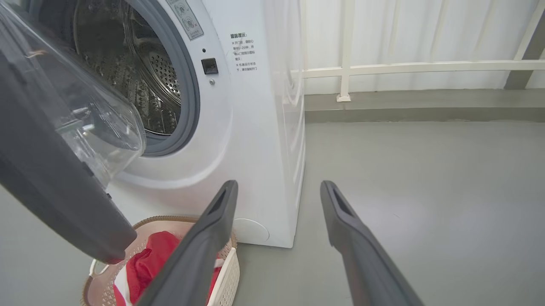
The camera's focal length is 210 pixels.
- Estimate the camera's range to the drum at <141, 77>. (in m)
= 0.672
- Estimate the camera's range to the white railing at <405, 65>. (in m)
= 1.041
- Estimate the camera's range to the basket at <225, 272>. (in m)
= 0.369
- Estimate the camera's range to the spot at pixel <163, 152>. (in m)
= 0.447
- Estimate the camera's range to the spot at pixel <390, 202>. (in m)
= 0.643
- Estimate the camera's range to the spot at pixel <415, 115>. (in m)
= 1.037
